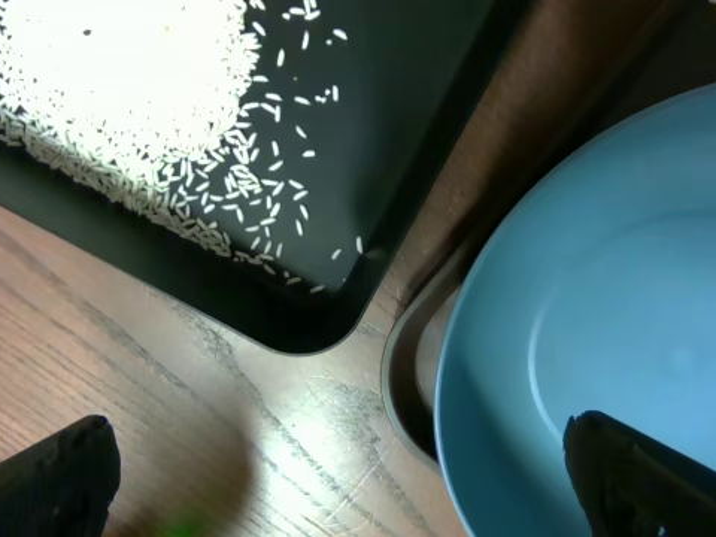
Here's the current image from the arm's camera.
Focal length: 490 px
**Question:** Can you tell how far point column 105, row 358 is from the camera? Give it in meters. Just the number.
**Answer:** 0.224

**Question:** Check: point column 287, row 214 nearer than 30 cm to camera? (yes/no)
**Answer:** Yes.

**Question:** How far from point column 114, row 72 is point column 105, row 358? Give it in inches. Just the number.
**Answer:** 5.1

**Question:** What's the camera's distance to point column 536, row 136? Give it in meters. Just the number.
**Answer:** 0.188

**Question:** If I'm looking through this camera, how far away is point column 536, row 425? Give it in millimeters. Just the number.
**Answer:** 206

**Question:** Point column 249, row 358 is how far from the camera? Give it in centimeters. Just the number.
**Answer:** 21.7

